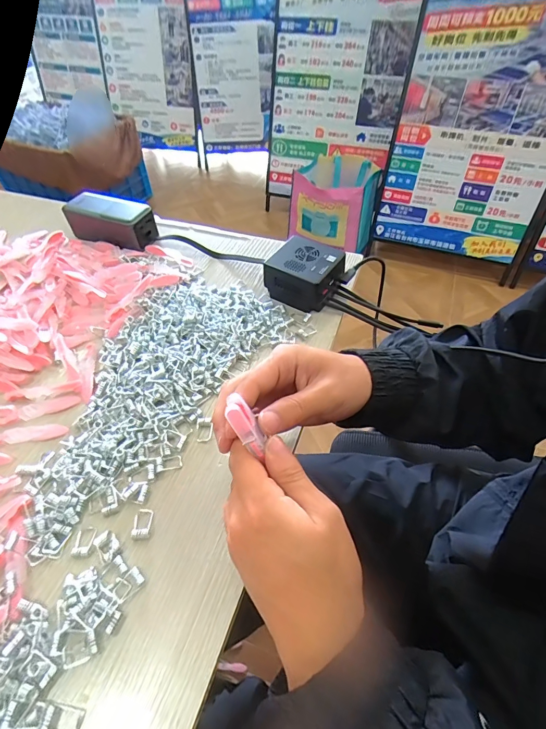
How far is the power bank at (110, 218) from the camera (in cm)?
55.4
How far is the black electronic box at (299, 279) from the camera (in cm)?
46.6
